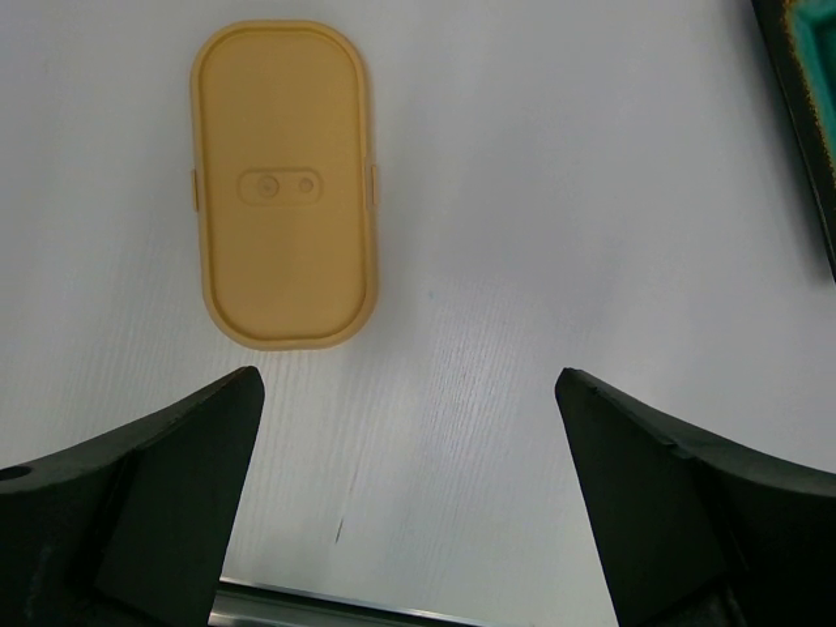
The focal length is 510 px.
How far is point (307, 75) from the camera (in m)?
0.287
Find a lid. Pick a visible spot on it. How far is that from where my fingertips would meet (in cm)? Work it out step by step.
Where the fingertips would meet: at (413, 384), depth ~ 14.9 cm
Lid: at (282, 160), depth ~ 28.9 cm
Ahead = object depth - fingertip depth = 28.9 - 14.9 = 14.0 cm
Right of the fingertips ~ -7.6 cm
Down from the fingertips ~ -10.9 cm
Total distance = sqrt(ahead**2 + right**2 + down**2) = sqrt(14.0**2 + (-7.6)**2 + (-10.9)**2) = 19.3 cm
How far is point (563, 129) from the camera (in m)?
0.307
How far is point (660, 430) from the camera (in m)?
0.097
